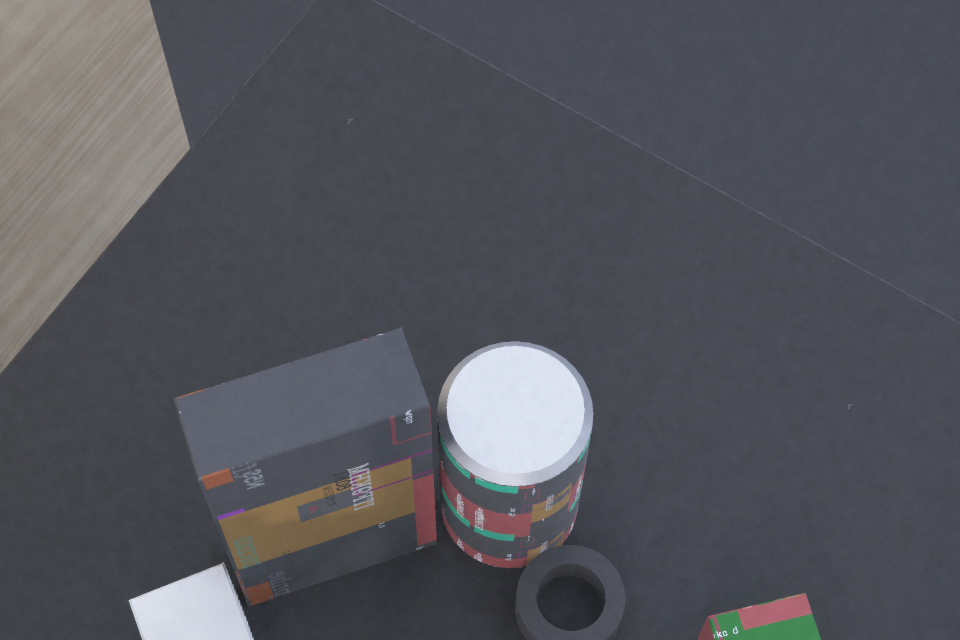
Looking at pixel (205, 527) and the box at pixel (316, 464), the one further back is pixel (205, 527).
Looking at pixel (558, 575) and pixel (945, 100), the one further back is pixel (945, 100).
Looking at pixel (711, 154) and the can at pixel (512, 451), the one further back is pixel (711, 154).
